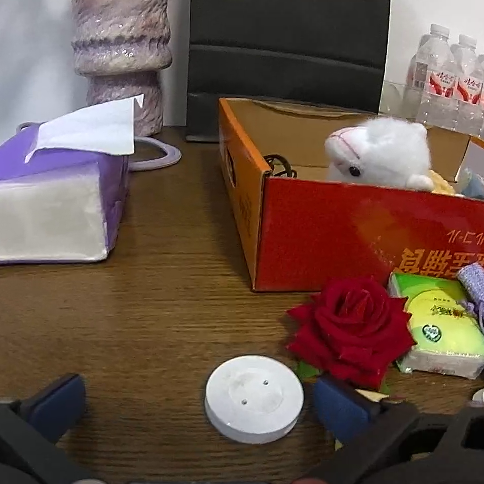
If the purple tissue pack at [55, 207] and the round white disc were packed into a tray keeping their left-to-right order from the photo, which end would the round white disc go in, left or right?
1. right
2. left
1. right
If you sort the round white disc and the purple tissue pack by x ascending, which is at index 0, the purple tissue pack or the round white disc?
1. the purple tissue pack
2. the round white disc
1. the purple tissue pack
